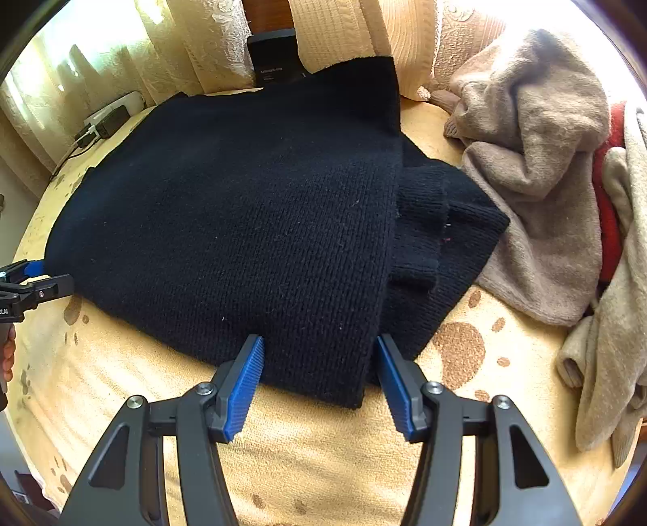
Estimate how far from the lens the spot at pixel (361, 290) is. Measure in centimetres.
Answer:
~10.5 centimetres
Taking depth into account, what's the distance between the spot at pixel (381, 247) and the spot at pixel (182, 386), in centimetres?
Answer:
~15.7 centimetres
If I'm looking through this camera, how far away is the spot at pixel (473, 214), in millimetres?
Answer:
~130 millimetres
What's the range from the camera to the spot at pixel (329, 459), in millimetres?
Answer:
~118 millimetres
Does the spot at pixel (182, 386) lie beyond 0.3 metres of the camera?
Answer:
nope
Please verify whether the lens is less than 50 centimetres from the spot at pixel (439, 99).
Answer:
yep
